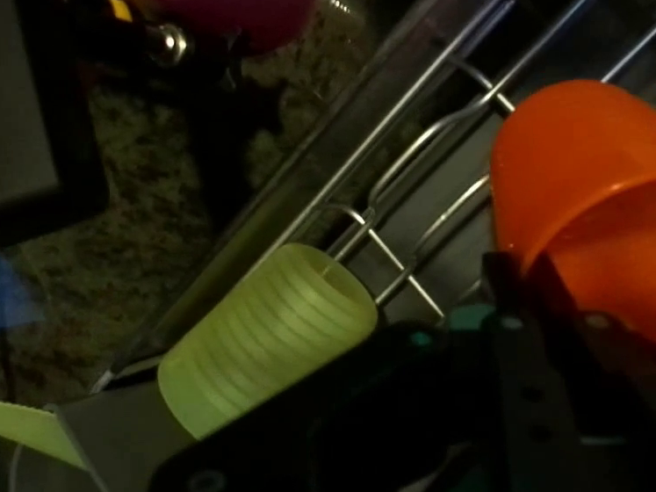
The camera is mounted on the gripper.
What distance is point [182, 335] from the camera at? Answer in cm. about 32.1cm
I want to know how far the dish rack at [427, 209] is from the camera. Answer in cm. about 31.8cm
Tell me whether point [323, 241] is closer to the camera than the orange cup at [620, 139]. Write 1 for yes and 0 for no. 0
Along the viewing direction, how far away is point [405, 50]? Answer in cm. about 23.7cm
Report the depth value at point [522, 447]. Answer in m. about 0.083m
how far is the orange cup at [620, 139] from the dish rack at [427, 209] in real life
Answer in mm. about 165mm
